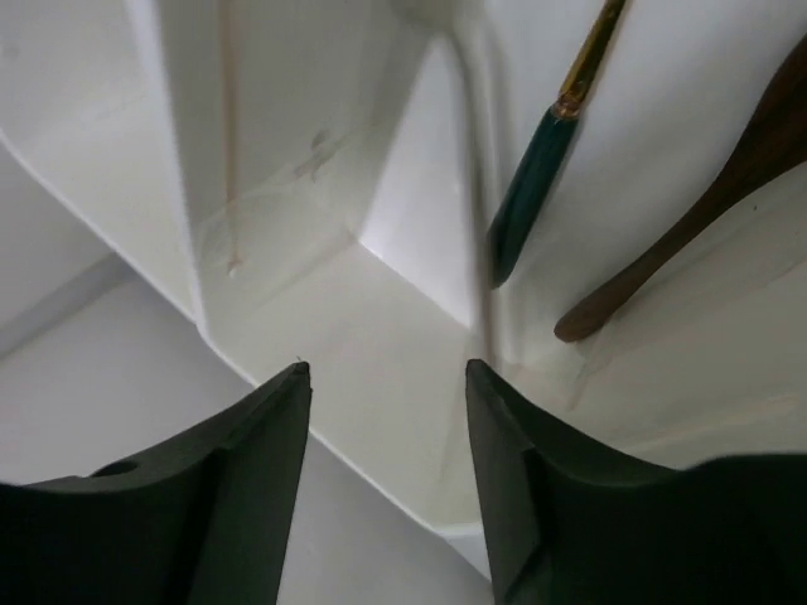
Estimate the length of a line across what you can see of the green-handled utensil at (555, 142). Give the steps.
Real span ≈ 1.1 cm
Opposite edges: (534, 133), (568, 148)
Span in pixels = √((568 − 534)² + (148 − 133)²) = 37 px
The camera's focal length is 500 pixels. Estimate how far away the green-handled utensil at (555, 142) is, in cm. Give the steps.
Depth = focal length × real span ÷ span in pixels = 500 × 1.1 ÷ 37 = 14.9 cm
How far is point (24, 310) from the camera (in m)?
0.644
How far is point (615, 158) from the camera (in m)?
0.149
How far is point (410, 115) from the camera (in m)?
0.185
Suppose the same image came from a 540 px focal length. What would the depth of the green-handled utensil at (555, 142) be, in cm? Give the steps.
Depth = focal length × real span ÷ span in pixels = 540 × 1.1 ÷ 37 = 16.1 cm
